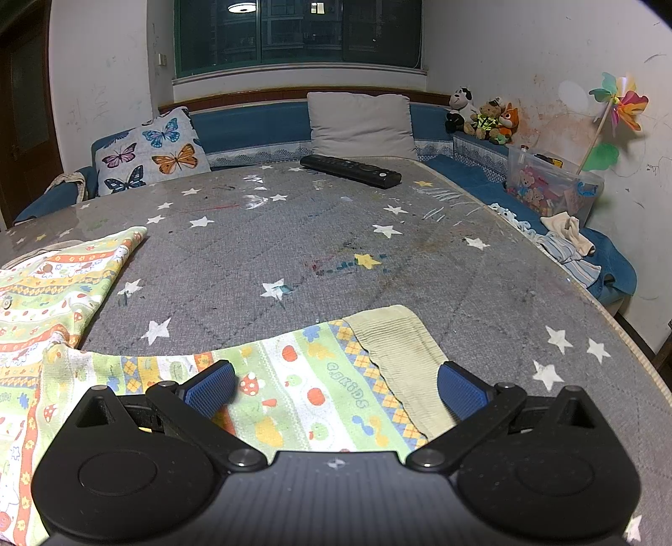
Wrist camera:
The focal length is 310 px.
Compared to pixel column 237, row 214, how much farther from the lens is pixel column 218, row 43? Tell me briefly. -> Looks like 148 centimetres.
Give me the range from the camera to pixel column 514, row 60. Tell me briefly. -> About 121 centimetres from the camera.
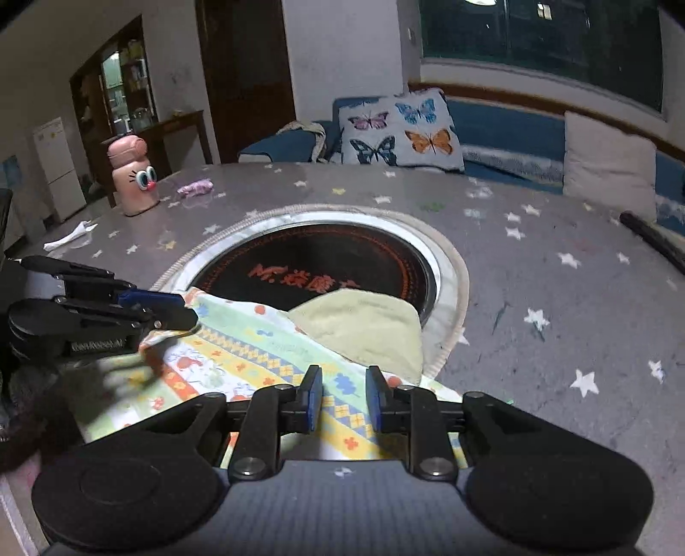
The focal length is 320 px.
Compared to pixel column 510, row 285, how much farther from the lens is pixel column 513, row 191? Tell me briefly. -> Looks like 18 centimetres.
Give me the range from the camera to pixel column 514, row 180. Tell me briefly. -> About 140 centimetres from the camera.
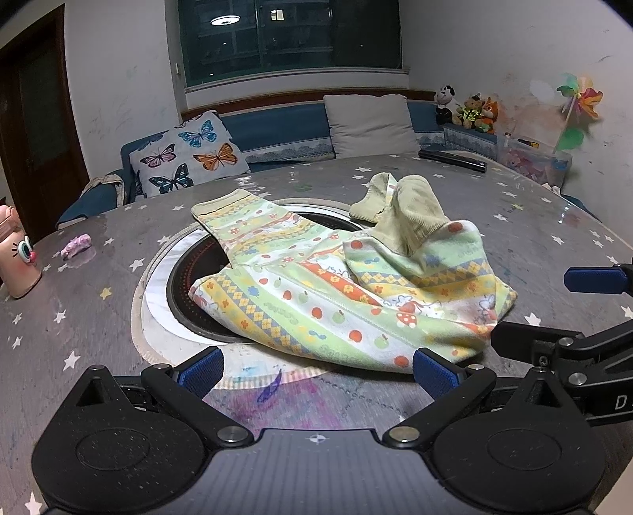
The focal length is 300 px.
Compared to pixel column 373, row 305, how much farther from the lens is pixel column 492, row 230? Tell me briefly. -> Looks like 14 centimetres.
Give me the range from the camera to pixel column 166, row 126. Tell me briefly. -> About 163 centimetres from the camera.
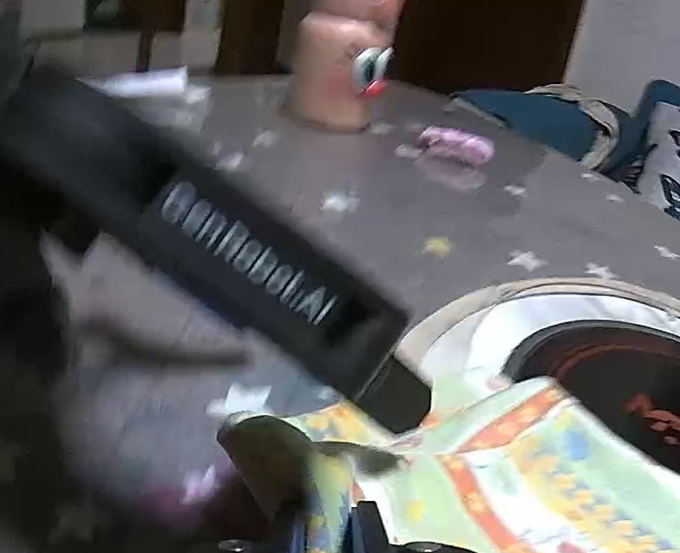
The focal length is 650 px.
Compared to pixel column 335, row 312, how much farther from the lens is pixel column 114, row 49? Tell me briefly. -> Looks like 370 centimetres.
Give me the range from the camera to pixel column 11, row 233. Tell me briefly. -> About 12 centimetres from the camera.
